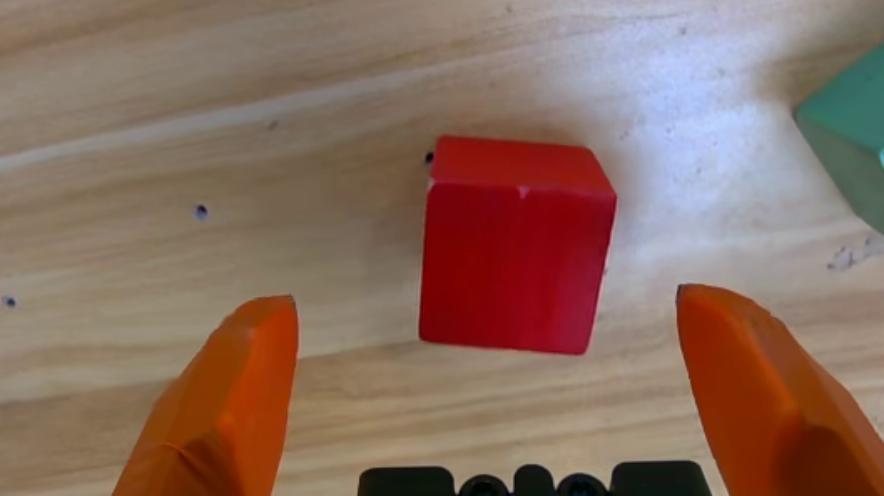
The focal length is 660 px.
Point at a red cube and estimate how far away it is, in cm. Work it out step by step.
Pixel: (518, 229)
Edges: (425, 237), (605, 252)
Size in pixels = √((605 - 425)² + (252 - 237)²) = 181 px
Physical size ≈ 3.9 cm
Depth = focal length × physical size / size in pixels = 660 × 3.9 / 181 = 14.2 cm
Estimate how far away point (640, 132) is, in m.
0.171
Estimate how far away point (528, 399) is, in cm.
20.9
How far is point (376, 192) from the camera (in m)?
0.180
